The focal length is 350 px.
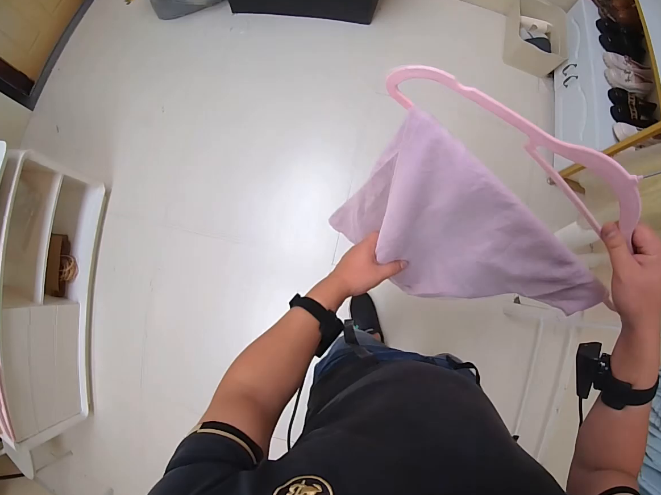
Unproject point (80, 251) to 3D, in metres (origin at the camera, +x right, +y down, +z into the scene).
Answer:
(-1.253, 0.001, 1.407)

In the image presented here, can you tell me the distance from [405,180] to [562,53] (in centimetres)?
161.1

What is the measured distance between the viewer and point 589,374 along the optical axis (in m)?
0.297

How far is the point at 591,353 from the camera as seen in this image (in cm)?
29.8

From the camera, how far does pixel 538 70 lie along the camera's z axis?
4.447 feet

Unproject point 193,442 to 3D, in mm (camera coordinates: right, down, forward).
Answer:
(-133, 172, 267)

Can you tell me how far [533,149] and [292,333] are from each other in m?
0.348

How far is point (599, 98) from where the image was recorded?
0.998 meters

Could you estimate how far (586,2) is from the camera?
3.303 ft

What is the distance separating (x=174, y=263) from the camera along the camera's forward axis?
144.9cm

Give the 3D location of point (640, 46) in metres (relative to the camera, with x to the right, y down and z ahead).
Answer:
(1.289, -0.940, 0.879)

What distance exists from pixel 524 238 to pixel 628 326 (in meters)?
0.152

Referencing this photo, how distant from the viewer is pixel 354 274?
515mm

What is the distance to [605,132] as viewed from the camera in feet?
3.148

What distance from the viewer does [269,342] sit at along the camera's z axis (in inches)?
16.61

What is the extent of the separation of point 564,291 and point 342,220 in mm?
453

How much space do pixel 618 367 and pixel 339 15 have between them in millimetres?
1813
